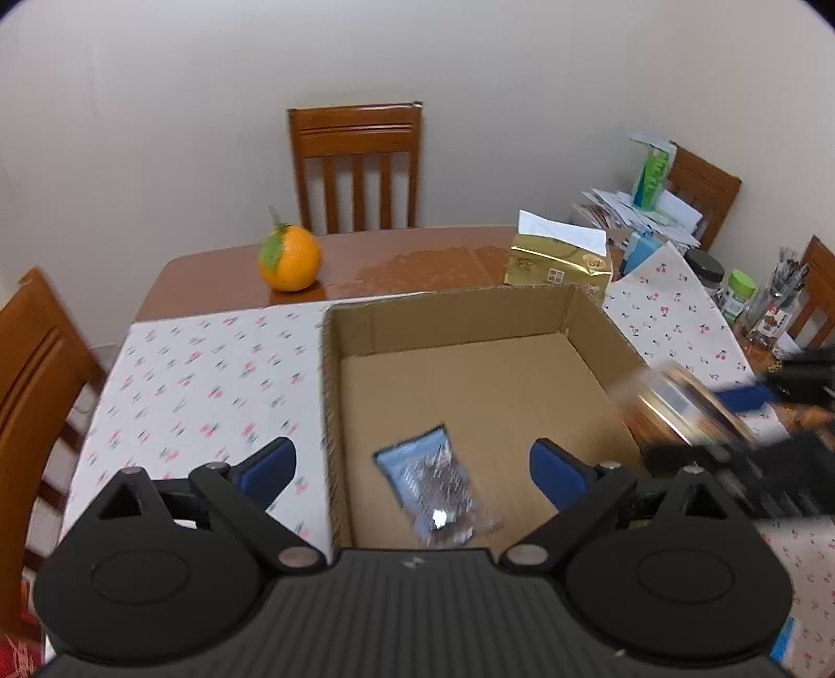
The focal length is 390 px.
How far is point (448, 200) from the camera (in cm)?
123.3
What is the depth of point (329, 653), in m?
0.038
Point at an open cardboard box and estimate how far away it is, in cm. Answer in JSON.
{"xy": [600, 317], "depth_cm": 33.5}
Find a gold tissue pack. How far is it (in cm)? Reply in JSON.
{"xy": [558, 265], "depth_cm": 43.7}
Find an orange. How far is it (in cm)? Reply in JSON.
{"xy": [289, 258], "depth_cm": 42.2}
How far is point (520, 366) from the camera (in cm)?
36.5
